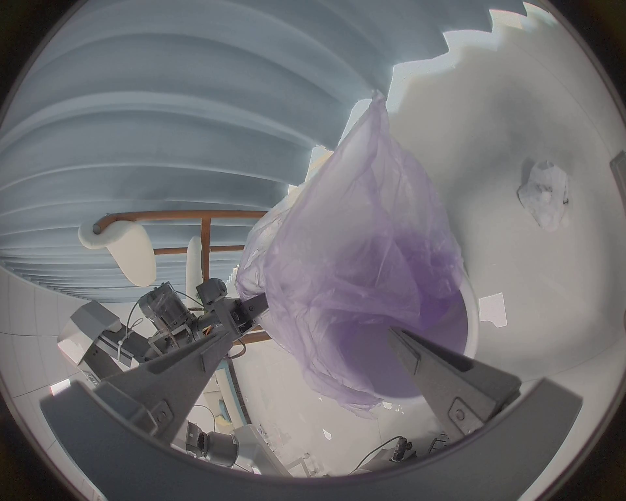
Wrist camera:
Distance (point x=339, y=99, point x=231, y=224) (mm): 709
Distance (point x=403, y=117, point x=434, y=154) (mm): 145
Distance (point x=219, y=200, point x=267, y=195) (mm): 204
